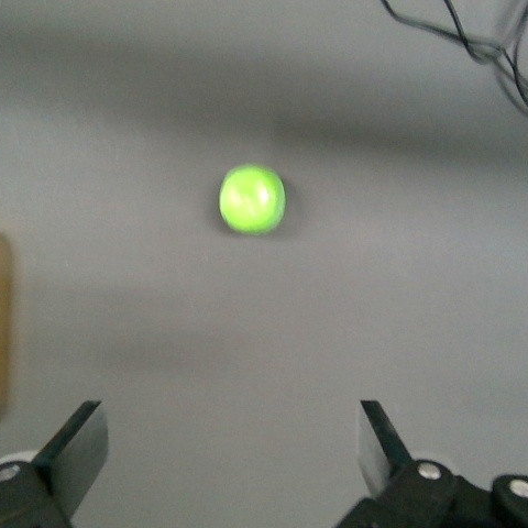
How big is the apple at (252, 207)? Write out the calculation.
Real span ≈ 7.4 cm
Endpoints: (252, 164), (252, 234)
Span in pixels = 234 - 164 = 70 px
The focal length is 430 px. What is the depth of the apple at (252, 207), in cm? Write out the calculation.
Depth = focal length * real span / span in pixels = 430 * 7.4 / 70 = 45.5 cm
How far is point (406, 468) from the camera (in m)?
0.106
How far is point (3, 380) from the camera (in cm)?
54.6
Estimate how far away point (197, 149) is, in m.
0.501
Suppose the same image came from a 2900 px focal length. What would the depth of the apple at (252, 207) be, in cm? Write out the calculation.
Depth = focal length * real span / span in pixels = 2900 * 7.4 / 70 = 306.6 cm
